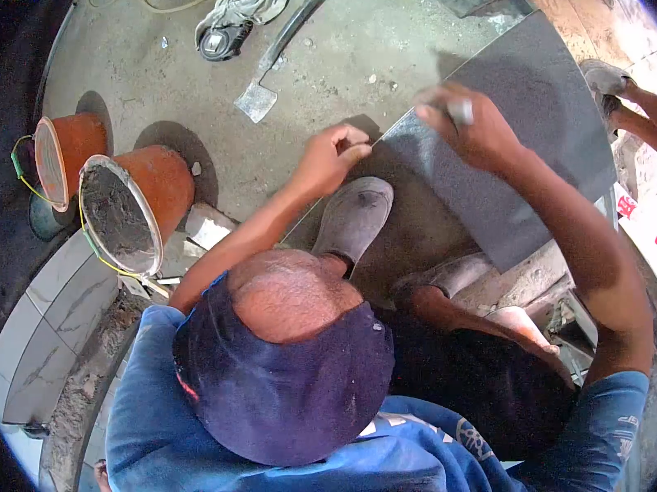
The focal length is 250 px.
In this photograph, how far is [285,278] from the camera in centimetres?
14.6

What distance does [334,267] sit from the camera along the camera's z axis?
1.586ft

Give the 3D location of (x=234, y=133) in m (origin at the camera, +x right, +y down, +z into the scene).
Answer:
(-0.186, -0.220, 0.436)

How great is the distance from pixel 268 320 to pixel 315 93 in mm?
389

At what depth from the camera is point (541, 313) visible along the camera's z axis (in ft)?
1.905

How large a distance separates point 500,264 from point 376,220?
292 mm

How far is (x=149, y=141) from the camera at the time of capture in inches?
18.16

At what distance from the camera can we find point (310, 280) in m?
0.153

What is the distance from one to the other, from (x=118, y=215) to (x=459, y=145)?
71.4 centimetres

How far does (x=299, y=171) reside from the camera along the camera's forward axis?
316 mm

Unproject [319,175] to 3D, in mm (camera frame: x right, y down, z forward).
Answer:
(-12, -89, 308)

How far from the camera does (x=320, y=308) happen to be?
13.5 cm

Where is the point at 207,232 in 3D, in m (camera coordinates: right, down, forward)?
(-0.281, -0.033, 0.538)

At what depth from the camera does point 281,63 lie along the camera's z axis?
0.342 m

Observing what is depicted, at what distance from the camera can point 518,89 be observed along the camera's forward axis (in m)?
0.248
